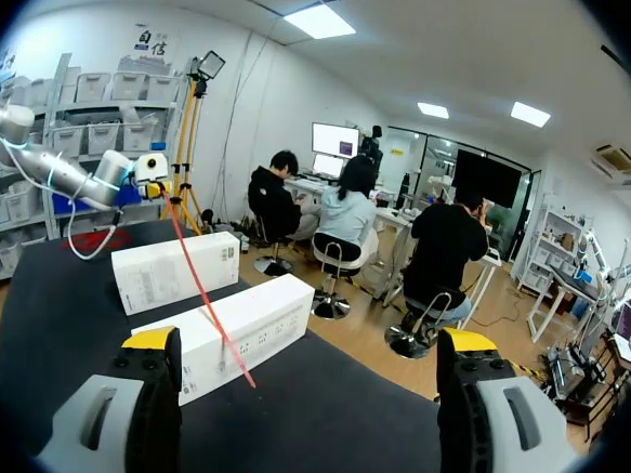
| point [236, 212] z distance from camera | 2.9 m. |
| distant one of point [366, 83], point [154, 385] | Point [366, 83]. |
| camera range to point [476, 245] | 1.1 m. |
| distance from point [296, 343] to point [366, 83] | 4.3 m. |
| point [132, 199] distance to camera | 1.4 m. |
